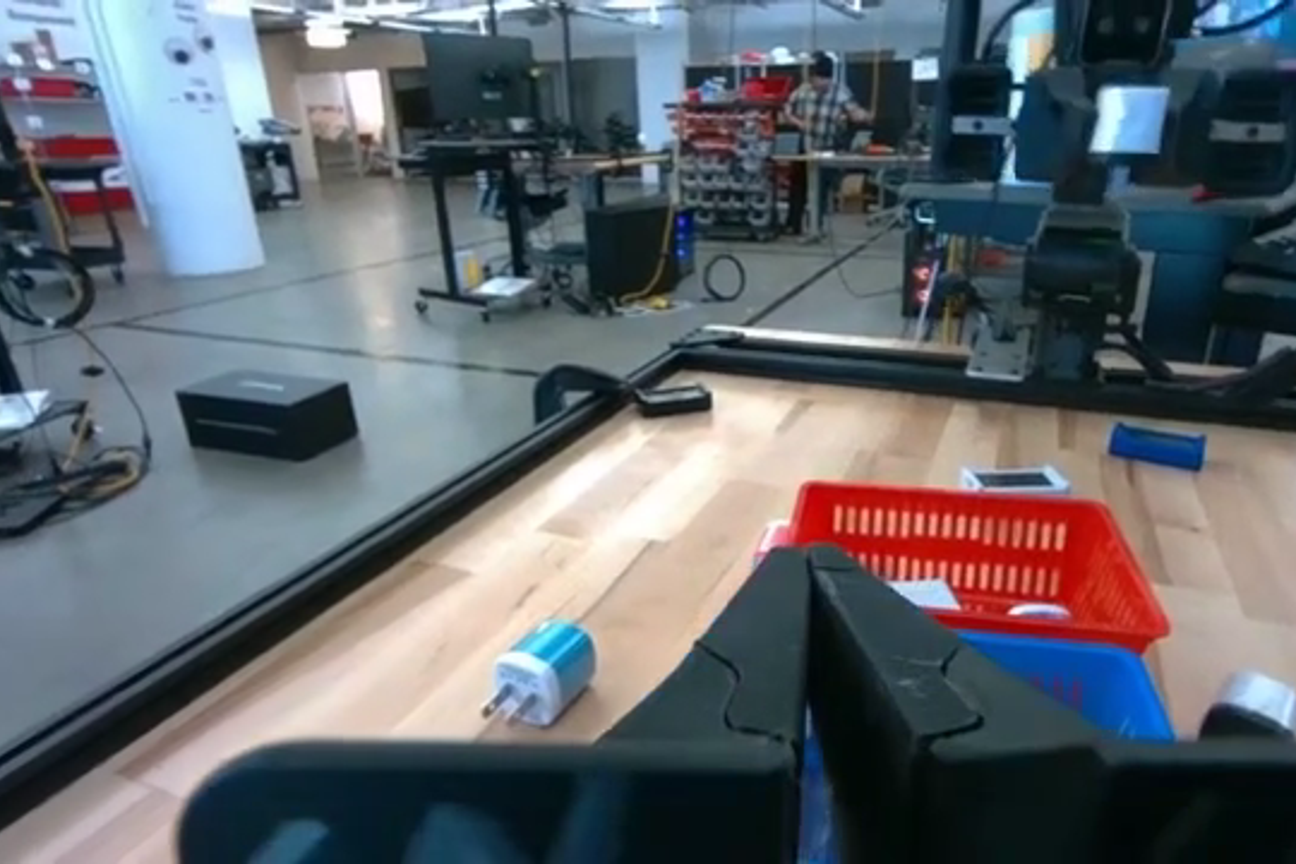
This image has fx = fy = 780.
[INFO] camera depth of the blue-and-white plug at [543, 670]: 32 centimetres
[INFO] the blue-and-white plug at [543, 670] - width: 4 centimetres
